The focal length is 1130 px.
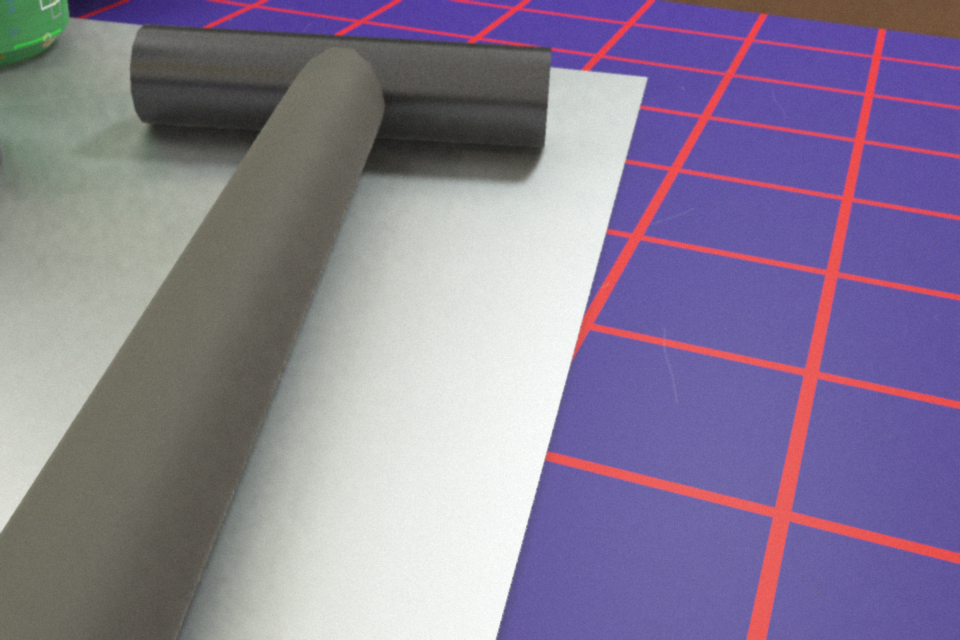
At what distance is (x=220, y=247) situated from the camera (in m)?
0.195

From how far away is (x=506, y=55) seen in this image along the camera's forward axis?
0.973 ft

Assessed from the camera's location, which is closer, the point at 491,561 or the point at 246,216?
the point at 491,561

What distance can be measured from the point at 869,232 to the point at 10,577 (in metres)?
0.215

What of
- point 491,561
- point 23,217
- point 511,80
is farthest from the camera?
point 511,80

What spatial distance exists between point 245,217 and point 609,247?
9.1 cm

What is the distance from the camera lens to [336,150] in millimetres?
247

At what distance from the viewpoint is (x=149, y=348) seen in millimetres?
166

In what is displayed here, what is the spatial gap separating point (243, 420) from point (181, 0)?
12.09 inches

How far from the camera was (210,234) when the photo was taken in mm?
202

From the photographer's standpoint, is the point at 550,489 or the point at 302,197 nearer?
the point at 550,489

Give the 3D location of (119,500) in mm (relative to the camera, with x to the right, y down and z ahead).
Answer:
(-44, 22, 138)

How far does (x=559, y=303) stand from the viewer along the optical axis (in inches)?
9.26

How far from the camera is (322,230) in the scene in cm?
22.2

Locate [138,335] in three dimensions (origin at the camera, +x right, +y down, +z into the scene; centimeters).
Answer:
(-5.2, 0.2, 17.3)

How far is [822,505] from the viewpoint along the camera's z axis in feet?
0.600

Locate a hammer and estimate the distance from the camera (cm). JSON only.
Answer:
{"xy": [230, 304], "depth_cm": 18.1}

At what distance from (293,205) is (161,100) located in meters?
0.104
